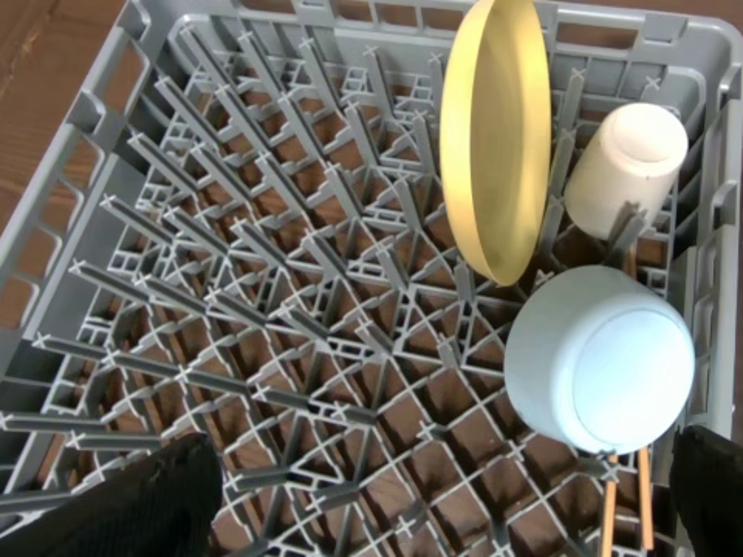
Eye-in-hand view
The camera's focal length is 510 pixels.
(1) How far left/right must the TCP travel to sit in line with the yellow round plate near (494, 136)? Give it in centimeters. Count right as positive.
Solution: 3.8
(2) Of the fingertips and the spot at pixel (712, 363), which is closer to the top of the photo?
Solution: the spot at pixel (712, 363)
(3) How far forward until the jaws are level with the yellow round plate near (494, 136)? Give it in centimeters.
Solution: 27.9
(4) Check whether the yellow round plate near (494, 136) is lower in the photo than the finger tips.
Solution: no
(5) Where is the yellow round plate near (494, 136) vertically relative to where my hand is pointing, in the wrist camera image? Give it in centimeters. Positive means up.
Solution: 0.8
